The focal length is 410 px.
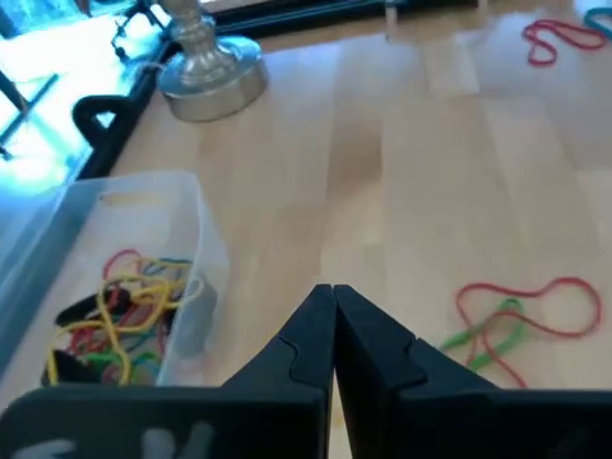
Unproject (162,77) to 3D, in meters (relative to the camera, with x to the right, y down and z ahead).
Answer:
(-0.166, -0.176, 0.474)

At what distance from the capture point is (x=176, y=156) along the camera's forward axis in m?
0.427

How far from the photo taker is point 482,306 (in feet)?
0.840

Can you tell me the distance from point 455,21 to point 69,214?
0.460m

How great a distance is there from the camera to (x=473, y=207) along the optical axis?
0.305 metres

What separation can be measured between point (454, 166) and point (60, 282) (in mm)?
343

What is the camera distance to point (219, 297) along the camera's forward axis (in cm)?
30.0

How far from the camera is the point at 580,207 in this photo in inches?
11.25

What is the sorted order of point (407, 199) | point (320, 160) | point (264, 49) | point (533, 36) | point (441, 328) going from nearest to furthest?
point (441, 328) < point (407, 199) < point (320, 160) < point (533, 36) < point (264, 49)

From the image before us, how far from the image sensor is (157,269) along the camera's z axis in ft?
1.044

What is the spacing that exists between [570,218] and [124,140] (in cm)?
43.5

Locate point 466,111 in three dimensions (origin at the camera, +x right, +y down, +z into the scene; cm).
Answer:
(14.3, -10.5, 37.3)

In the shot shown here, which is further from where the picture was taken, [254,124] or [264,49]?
[264,49]

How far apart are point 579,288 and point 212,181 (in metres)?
0.299

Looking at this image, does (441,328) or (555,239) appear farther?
(555,239)

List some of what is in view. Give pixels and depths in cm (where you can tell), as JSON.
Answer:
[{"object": "bin", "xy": [128, 267], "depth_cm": 32.8}, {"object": "red-and-green band", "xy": [523, 318]}]

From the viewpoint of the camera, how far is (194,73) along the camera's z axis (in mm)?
445

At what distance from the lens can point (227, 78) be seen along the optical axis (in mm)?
439
